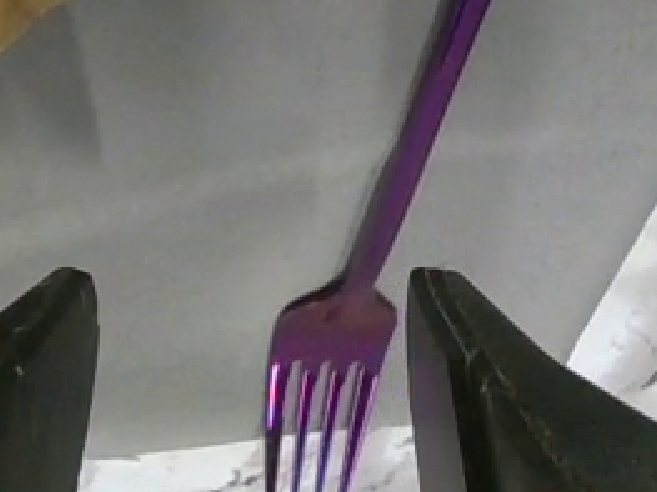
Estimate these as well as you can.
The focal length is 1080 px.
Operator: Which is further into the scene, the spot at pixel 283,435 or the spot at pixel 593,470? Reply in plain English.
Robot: The spot at pixel 283,435 lies farther out.
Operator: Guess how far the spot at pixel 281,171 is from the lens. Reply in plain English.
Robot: I'd estimate 0.174 metres.
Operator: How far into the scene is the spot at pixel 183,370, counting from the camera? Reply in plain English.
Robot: Approximately 0.215 metres.
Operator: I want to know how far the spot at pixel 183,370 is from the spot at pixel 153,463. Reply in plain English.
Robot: Best guess: 0.068 metres.
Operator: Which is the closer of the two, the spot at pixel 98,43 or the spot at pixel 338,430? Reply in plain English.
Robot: The spot at pixel 98,43 is closest.
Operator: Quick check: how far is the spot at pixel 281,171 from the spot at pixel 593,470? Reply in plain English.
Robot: roughly 0.101 metres
